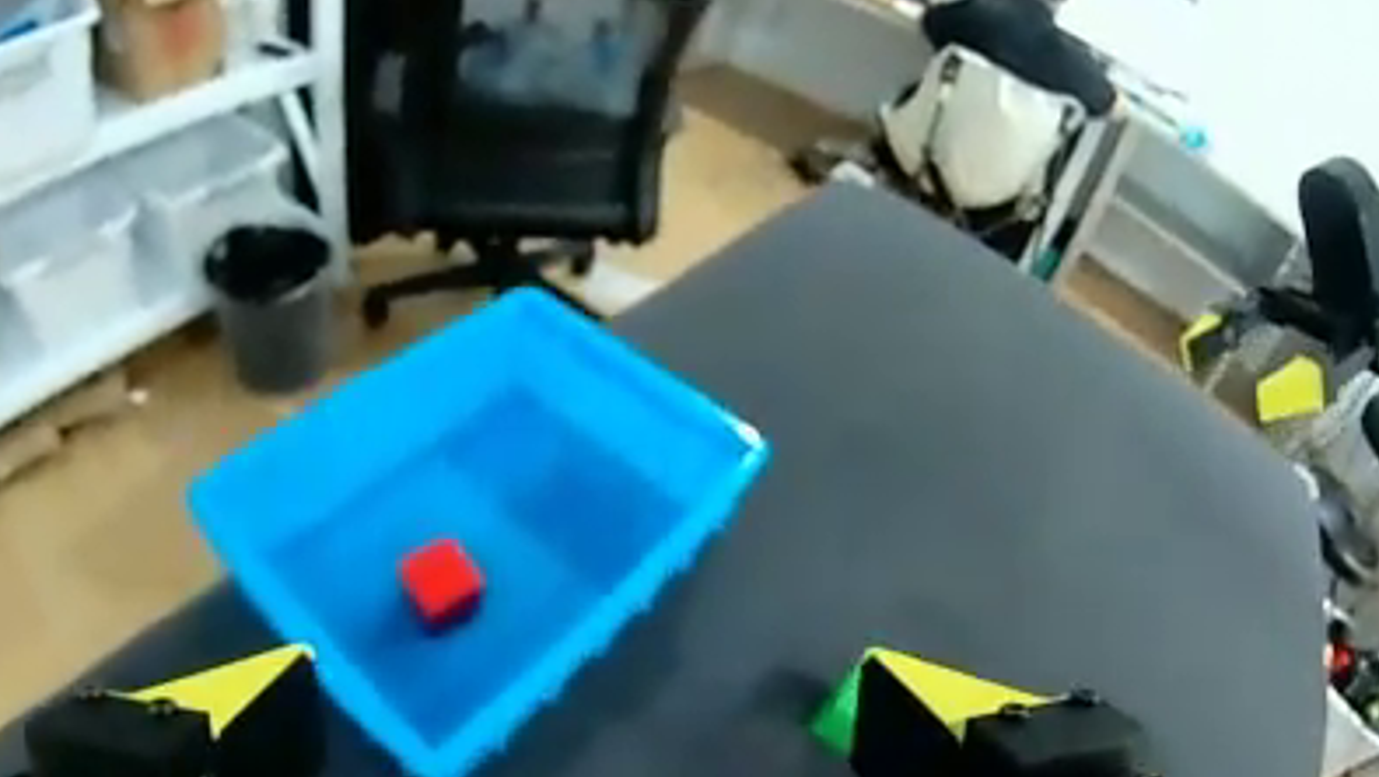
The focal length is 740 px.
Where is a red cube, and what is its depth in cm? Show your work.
Position in the image: (442, 582)
Opposite edges: (421, 547), (464, 619)
Apparent size = sqrt((464 - 421)^2 + (619 - 547)^2) = 84 px
Real size: about 3.9 cm
Distance = focal length * real size / apparent size = 740 * 3.9 / 84 = 34.4 cm
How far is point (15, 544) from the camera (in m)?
1.013
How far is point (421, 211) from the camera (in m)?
1.208
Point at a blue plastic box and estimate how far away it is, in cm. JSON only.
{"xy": [523, 439], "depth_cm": 43.0}
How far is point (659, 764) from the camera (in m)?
0.302
